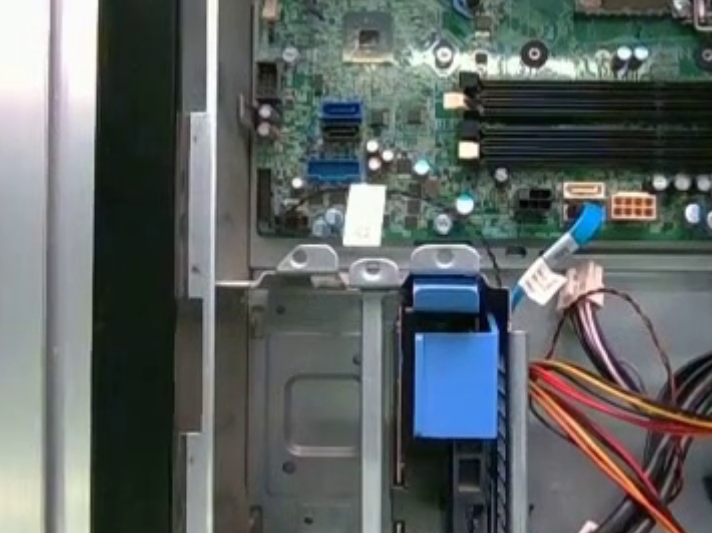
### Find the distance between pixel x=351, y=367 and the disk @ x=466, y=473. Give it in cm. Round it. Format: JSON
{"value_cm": 16}

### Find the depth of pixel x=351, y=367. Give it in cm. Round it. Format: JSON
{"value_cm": 36}

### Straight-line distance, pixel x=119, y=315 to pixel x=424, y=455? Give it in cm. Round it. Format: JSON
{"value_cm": 8}

